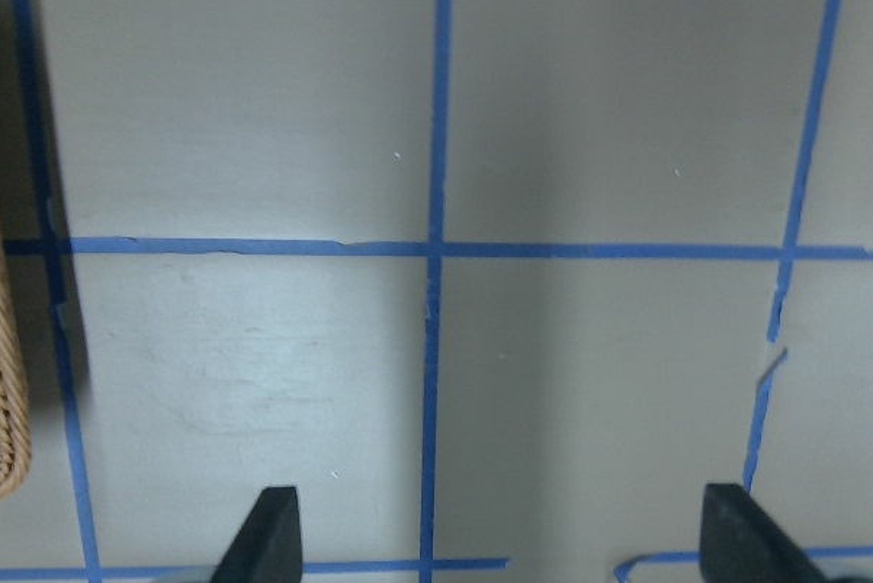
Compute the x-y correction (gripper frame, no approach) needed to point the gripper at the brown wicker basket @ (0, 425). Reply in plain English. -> Move 0.273 m to the left and 0.058 m down.
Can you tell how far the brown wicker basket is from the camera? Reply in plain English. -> I'd estimate 0.386 m.
